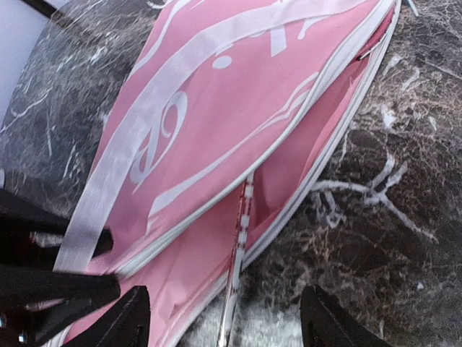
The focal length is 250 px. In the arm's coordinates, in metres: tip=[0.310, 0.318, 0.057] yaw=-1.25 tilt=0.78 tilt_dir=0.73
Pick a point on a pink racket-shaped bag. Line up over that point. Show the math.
Pink racket-shaped bag: at (241, 95)
Going straight down, the gripper lands at: (255, 280)
Offset right in the picture ≈ 0.000 m
Offset up in the picture ≈ 0.108 m
Picture right, in the arm's axes = (cos(yaw), sin(yaw)) = (cos(-1.25), sin(-1.25)) = (0.315, -0.949)
Picture up, in the arm's axes = (-sin(yaw), cos(yaw)) = (0.949, 0.315)
Move = offset right × picture right + offset up × picture up = 0.000 × (0.315, -0.949) + 0.108 × (0.949, 0.315) = (0.102, 0.034) m
New position = tip + move = (0.310, 0.318) + (0.102, 0.034) = (0.412, 0.352) m
Length of the move = √(0.102² + 0.034²) = 0.108 m
Lined up before moving (within 0.02 m)? 0.108 ≥ 0.02, so no
